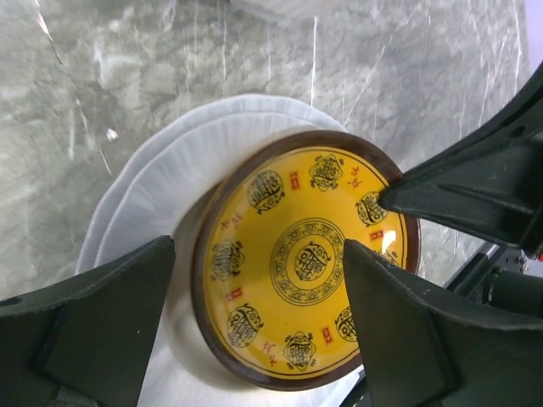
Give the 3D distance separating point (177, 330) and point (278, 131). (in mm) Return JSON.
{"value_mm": 112}

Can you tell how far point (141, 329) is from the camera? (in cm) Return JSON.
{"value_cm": 11.3}

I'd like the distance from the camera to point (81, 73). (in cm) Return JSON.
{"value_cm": 16.4}

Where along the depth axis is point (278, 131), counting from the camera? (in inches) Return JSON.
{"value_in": 7.0}

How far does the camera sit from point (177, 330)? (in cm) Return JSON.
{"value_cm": 15.7}

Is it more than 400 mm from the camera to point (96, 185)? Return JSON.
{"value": false}

